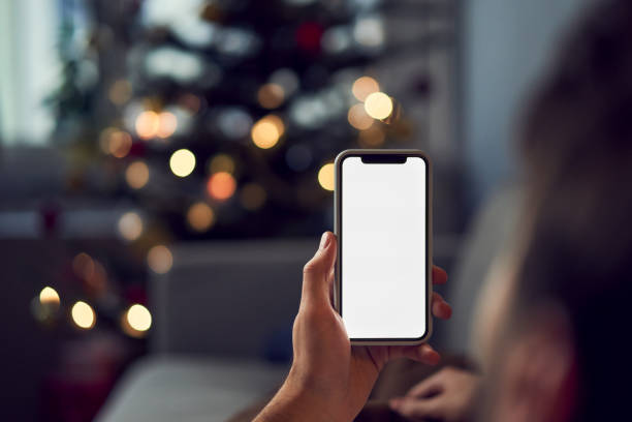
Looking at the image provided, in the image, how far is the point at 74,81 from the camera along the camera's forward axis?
2152 mm

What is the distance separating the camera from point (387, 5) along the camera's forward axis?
1.89m

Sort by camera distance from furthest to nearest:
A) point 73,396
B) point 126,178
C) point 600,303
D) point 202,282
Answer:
point 126,178 → point 73,396 → point 202,282 → point 600,303

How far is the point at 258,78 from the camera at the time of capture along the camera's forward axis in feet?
5.33

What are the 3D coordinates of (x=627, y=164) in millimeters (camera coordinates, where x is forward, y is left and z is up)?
(235, -116, 17)

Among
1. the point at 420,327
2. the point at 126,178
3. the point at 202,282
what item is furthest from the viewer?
the point at 126,178

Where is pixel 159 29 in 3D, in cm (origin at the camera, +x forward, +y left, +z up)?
(161, 40, 46)

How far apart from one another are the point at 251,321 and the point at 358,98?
0.66 meters

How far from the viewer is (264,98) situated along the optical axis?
160 cm

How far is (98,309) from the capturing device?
156 cm

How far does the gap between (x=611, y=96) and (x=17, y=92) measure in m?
2.43

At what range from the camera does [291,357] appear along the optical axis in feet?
1.47

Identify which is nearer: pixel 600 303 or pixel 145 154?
pixel 600 303

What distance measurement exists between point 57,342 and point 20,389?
0.59ft

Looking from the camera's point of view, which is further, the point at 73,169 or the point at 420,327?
the point at 73,169

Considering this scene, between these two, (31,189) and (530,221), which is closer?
(530,221)

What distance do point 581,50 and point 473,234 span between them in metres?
0.91

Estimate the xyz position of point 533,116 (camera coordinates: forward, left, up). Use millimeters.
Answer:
(260, -90, 39)

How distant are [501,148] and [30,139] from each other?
1.69m

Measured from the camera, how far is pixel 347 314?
38 centimetres

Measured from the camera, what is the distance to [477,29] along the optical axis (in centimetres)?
215

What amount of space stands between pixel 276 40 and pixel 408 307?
1.33m

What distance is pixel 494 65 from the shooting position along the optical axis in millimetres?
1962
